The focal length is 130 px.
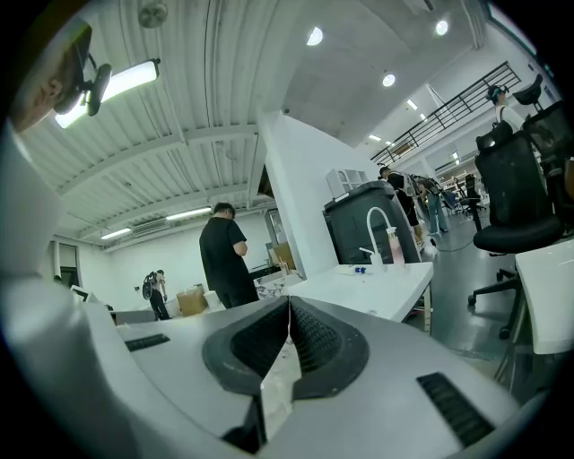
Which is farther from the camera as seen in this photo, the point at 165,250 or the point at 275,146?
the point at 165,250

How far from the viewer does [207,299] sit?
322.5 cm

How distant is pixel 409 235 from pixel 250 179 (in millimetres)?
2842

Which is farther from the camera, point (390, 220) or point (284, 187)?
point (284, 187)

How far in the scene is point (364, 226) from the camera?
0.93 meters

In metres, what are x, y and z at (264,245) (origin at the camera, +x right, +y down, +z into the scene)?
(-0.773, 0.477, 4.009)

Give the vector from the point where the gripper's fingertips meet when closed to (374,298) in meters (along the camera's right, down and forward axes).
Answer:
(0.326, 0.207, 0.324)

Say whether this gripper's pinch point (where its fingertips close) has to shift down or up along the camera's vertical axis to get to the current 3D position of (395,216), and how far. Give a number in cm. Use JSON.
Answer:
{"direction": "up", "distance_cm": 14.5}

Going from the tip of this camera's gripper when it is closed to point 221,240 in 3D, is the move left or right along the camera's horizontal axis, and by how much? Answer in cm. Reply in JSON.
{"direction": "left", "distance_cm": 61.8}

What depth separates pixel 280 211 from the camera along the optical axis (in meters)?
2.19

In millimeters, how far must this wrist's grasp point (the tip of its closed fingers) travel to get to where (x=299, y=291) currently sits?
755

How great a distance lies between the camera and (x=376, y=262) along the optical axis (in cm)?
63.8

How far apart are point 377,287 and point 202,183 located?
3335mm

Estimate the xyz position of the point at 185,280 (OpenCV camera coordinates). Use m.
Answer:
(-3.221, 1.566, 3.415)

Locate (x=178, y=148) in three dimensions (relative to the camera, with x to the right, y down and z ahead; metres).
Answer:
(-1.705, -1.239, 1.529)

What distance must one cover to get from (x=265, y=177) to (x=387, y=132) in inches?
212.16

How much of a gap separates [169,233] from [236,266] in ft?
12.73

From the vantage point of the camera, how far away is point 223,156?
83.05 inches

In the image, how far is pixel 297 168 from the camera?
1.20 metres

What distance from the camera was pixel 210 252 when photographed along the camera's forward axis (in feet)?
3.79

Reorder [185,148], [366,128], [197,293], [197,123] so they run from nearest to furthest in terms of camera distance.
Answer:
1. [197,123]
2. [185,148]
3. [197,293]
4. [366,128]

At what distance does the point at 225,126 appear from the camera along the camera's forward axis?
5.078 ft

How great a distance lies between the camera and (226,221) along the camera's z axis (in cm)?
122.7

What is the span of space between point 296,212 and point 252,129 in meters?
1.56

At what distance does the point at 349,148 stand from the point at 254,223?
345.3cm

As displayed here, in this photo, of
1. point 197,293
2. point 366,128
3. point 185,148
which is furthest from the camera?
point 366,128

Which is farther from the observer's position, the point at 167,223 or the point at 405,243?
the point at 167,223
